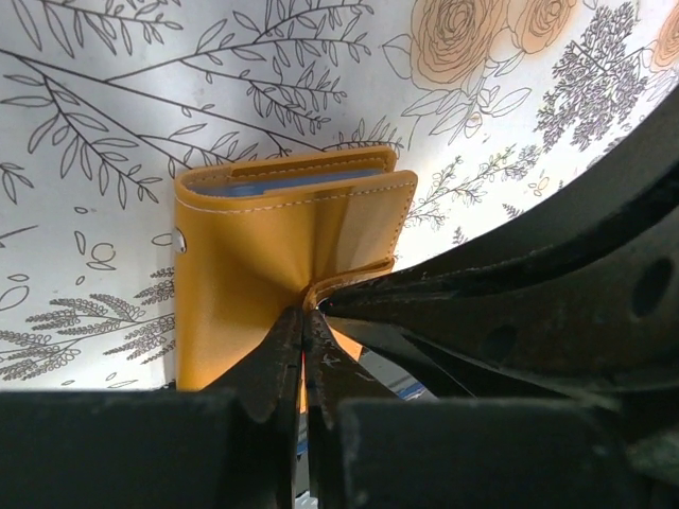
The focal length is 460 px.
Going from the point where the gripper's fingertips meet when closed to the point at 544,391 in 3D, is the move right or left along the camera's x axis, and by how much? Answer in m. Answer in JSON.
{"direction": "right", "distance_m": 0.050}

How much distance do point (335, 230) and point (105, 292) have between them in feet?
0.221

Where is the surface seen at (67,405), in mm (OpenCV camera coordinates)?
(-20, 11, 32)

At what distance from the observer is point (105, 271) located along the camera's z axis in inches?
4.60

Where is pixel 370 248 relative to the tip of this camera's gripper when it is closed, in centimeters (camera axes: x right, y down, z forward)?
(2.3, -2.2, 0.4)

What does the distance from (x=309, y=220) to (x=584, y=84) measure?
0.146m

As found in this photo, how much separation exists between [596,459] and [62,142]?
0.345ft

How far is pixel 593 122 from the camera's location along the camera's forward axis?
0.223 meters

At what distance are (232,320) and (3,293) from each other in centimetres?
5.9

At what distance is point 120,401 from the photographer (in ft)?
0.107

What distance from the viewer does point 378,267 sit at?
16.1cm

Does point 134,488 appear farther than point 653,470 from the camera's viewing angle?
No

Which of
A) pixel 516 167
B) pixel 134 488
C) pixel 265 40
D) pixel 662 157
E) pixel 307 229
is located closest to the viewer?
pixel 134 488

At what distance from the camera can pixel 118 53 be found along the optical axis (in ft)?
0.295

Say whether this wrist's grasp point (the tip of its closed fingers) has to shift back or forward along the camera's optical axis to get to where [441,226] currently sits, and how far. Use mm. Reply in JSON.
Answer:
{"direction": "forward", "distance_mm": 51}

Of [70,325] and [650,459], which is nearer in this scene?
[650,459]

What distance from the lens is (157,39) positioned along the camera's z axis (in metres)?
0.093

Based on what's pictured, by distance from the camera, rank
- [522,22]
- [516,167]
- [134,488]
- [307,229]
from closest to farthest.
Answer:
[134,488] → [307,229] → [522,22] → [516,167]

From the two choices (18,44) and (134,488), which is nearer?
(134,488)

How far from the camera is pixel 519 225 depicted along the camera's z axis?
0.100m

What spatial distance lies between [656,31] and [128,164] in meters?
0.225

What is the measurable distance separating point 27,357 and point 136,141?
6.8 cm

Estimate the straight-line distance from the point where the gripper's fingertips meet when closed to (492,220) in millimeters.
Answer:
118

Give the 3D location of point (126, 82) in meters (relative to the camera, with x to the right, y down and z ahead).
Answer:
(-0.045, -0.037, 0.094)

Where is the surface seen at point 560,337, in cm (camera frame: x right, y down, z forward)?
(3.3, 1.2, 7.0)

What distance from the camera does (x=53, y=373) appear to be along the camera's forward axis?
12.6 cm

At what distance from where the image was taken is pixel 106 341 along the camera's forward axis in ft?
0.427
